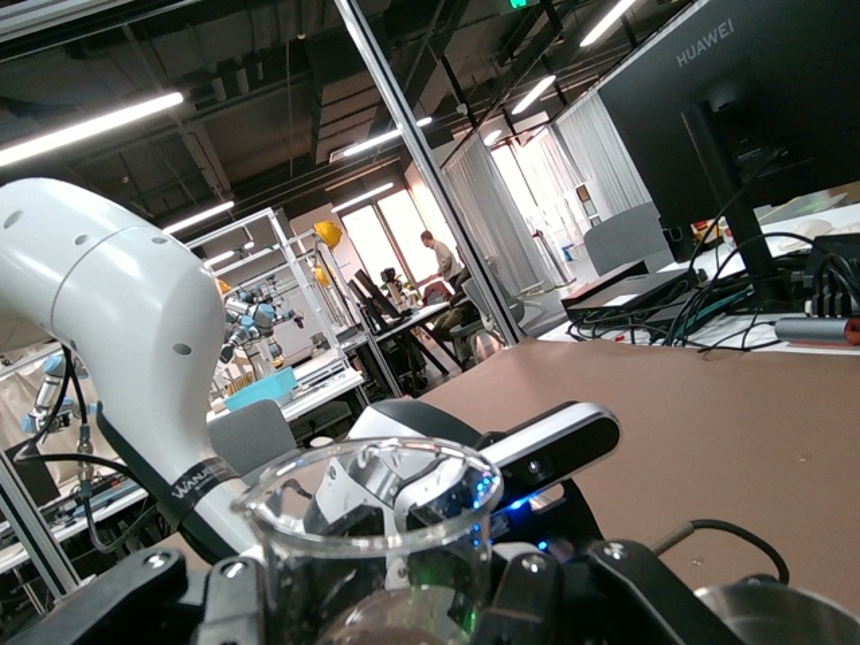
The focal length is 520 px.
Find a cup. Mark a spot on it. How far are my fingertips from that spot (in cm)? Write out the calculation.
Where the fingertips would meet: at (398, 514), depth ≈ 16.4 cm
Cup: at (393, 540), depth ≈ 9.7 cm
Ahead = object depth − fingertip depth = 9.7 − 16.4 = -6.7 cm
Right of the fingertips ≈ 0.3 cm
Down from the fingertips ≈ -1.9 cm
Distance = √(ahead² + right² + down²) = √((-6.7)² + 0.3² + (-1.9)²) = 7.0 cm
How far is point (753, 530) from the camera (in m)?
0.379
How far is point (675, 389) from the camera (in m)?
0.669
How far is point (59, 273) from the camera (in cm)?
36.9
